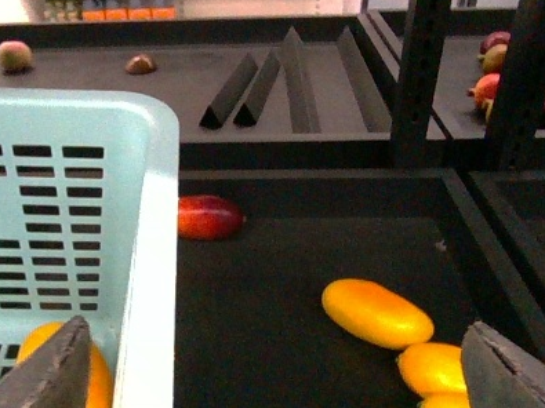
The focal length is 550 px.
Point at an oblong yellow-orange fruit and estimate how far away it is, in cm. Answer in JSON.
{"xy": [382, 319], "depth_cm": 59.4}
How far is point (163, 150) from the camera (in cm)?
29.1
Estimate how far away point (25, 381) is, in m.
0.080
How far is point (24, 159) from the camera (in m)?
0.335
